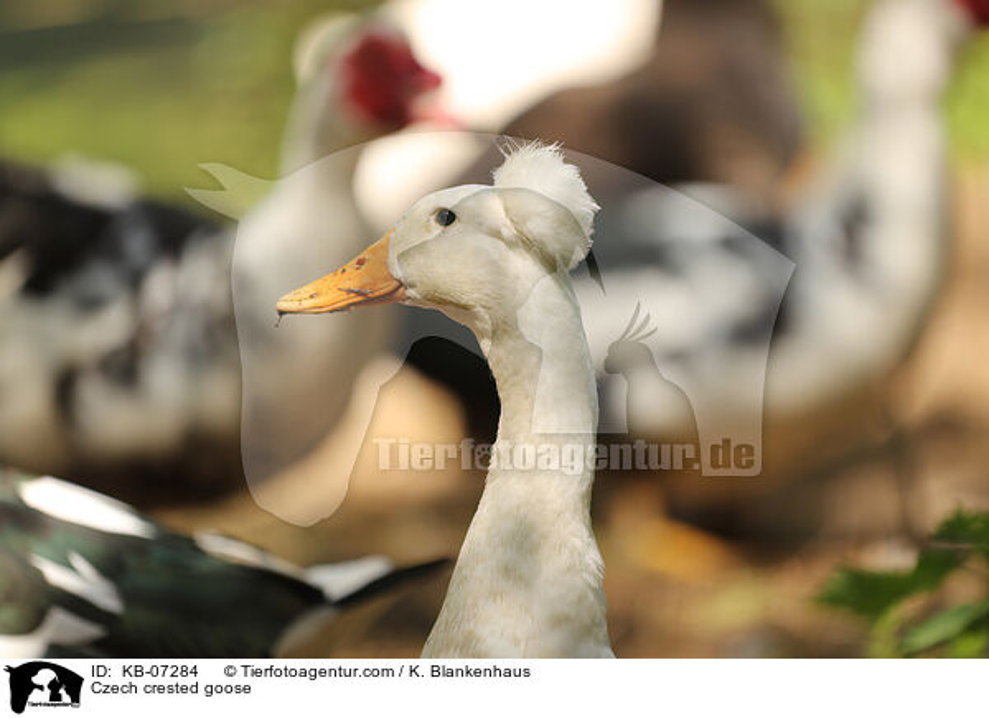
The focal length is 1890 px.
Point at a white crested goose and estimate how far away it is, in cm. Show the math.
Pixel: (534, 387)
Edges: (480, 185), (544, 654)
Span in pixels = √((544 − 480)² + (654 − 185)²) = 473 px
Real span ≈ 22.8 cm
Distance = focal length × real span ÷ span in pixels = 1890 × 22.8 ÷ 473 = 91.1 cm
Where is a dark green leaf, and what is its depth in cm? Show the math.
Pixel: (887, 583)
Edges: (821, 601), (963, 559)
Span in pixels = √((963 − 821)² + (601 − 559)²) = 148 px
Real span ≈ 7.1 cm
Distance = focal length × real span ÷ span in pixels = 1890 × 7.1 ÷ 148 = 90.7 cm
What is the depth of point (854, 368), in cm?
110.1
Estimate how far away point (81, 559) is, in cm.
96.9
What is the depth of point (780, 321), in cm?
109.4
